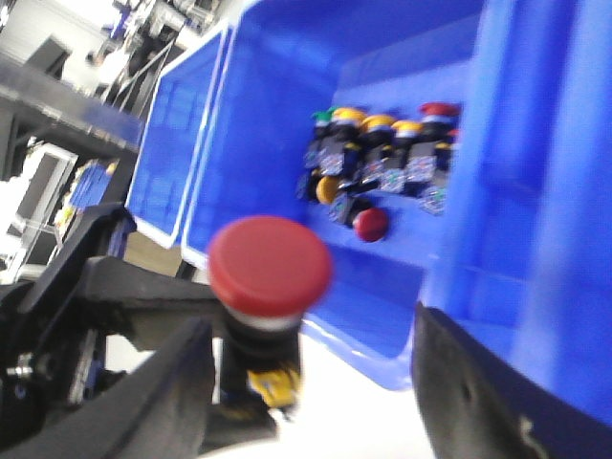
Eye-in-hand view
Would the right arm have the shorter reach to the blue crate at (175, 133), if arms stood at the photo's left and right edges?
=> no
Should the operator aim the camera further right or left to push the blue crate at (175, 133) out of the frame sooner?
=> right
